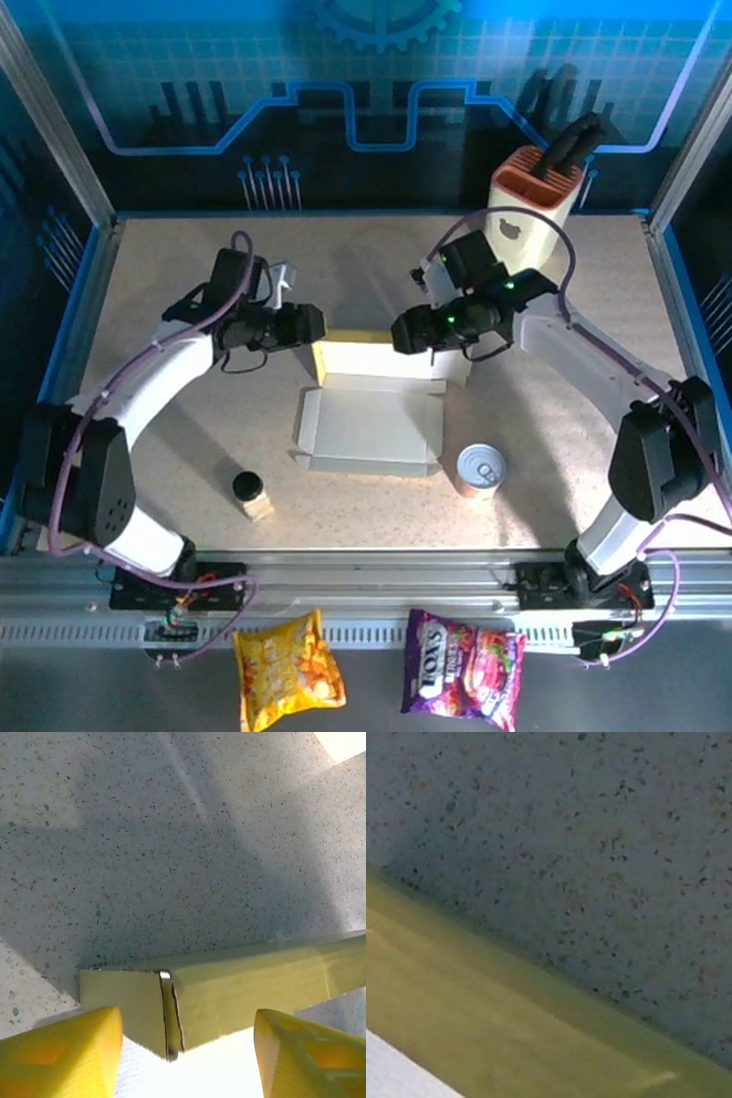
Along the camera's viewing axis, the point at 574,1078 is 0.111 m out.
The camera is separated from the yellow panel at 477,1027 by 0.119 m.
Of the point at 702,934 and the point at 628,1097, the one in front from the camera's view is the point at 628,1097.
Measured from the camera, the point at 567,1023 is 0.114 m away.
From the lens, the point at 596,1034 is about 0.112 m away.
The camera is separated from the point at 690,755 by 0.253 m.
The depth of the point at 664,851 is 0.251 m.
